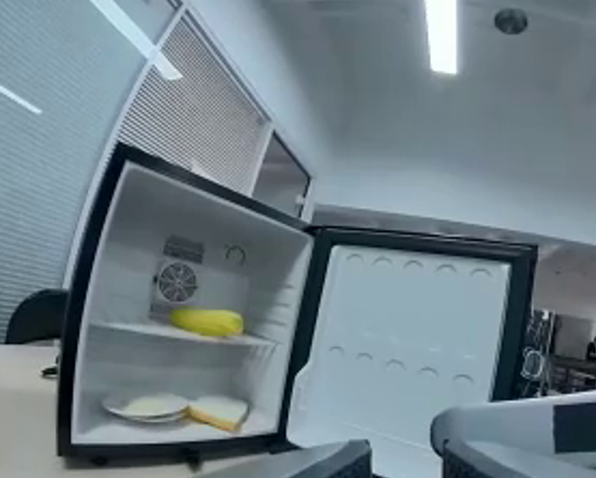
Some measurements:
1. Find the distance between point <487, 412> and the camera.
3.6 in
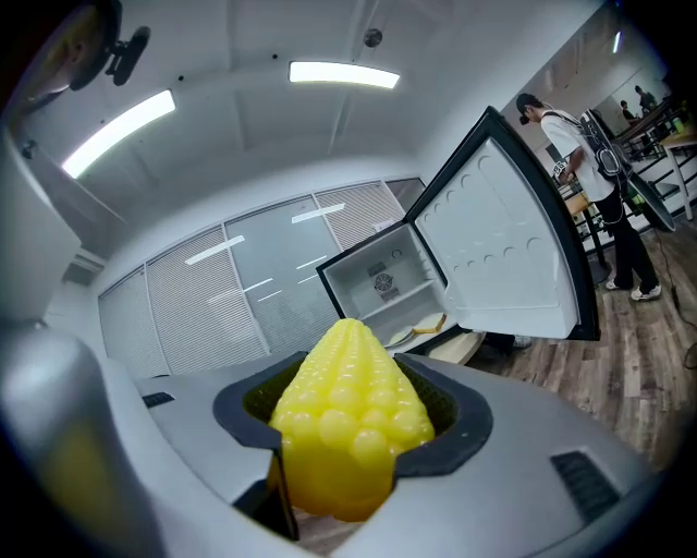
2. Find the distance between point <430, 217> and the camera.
17.3 in
